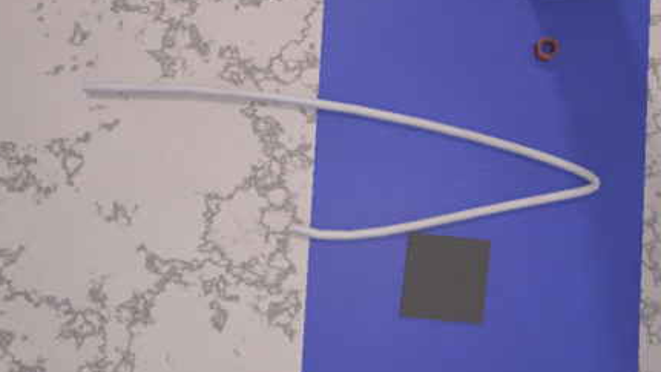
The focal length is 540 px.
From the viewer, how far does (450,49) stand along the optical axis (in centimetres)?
39.7

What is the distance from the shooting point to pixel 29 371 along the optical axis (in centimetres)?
39.1

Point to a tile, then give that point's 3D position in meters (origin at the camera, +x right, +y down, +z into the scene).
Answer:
(445, 277), at (0.084, 0.067, 0.385)

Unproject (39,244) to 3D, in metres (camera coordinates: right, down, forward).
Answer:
(-0.197, 0.040, 0.395)

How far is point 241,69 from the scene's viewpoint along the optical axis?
1.310 ft

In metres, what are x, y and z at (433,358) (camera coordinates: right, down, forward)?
(0.075, 0.126, 0.386)

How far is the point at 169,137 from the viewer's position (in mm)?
398

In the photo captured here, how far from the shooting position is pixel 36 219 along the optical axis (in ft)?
1.300

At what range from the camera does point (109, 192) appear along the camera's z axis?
1.301 ft

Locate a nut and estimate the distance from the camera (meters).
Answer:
(551, 45), 0.392 meters

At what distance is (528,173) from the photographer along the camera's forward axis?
39.1 centimetres

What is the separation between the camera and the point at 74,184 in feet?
1.303
